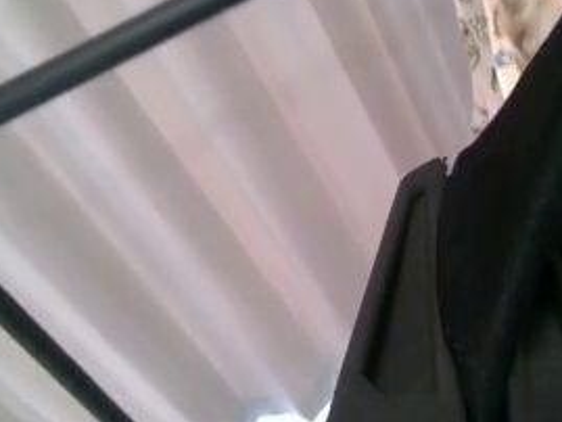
(1) From this vantage point, how far off is the spot at pixel (258,287), in feet?
Solution: 4.7 ft
(2) depth of the spot at pixel (49,78)
In feet, please.
Solution: 1.7 ft
(3) Quick one: depth of the spot at pixel (51,222), in feet?
Solution: 4.2 ft
(4) How far is the spot at pixel (49,78) located from the spot at pixel (264,372), in feet?
Solution: 3.8 ft
(5) Which is the closer of the two, the spot at pixel (174,186) or the spot at pixel (264,372)?
Solution: the spot at pixel (174,186)
(6) What's the depth to the spot at pixel (349,115), in feet?
Solution: 4.2 ft
(7) What depth would a depth sensor at the camera report for the spot at pixel (164,331), in feet?
Solution: 4.7 ft
